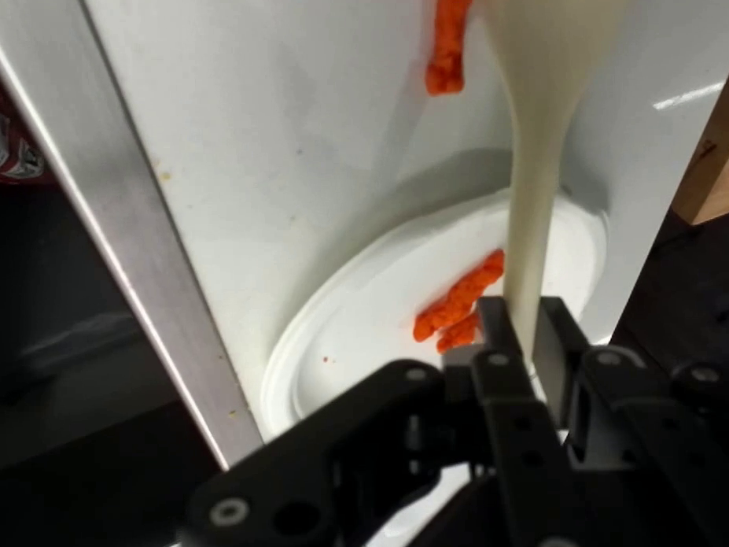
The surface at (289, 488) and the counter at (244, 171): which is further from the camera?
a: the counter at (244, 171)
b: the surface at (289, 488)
a
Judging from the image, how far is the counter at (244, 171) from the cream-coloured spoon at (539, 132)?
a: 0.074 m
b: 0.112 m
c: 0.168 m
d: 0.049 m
a
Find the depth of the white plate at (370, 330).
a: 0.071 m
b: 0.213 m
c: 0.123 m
b
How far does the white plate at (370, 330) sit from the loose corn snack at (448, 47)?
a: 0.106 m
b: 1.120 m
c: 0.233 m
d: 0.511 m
a
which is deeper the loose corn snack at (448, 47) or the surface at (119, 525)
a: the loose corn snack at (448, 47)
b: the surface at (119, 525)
b
